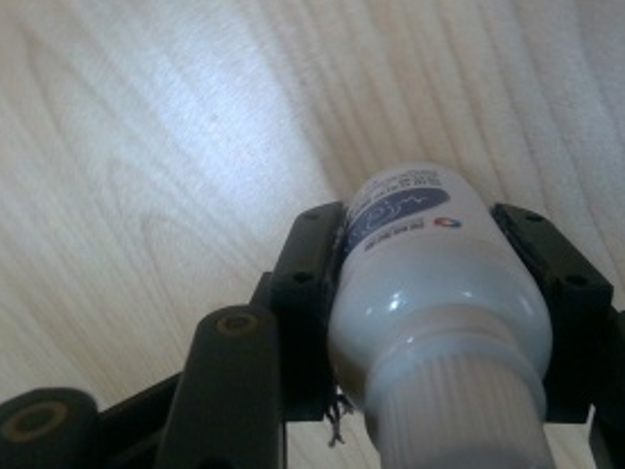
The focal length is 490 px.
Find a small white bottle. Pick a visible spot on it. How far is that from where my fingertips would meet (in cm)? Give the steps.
Where the fingertips would meet: pixel (407, 252), depth: about 11.2 cm
Small white bottle: pixel (433, 293), depth: about 6.8 cm
Forward = object depth - fingertip depth = 6.8 - 11.2 = -4.4 cm
Right of the fingertips: about 0.0 cm
Down from the fingertips: about 0.3 cm
Distance = sqrt(forward^2 + right^2 + down^2) = sqrt((-4.4)^2 + 0.0^2 + 0.3^2) = 4.4 cm
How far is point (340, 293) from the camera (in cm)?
7.5
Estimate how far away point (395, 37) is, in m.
0.110
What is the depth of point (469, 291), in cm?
6.8
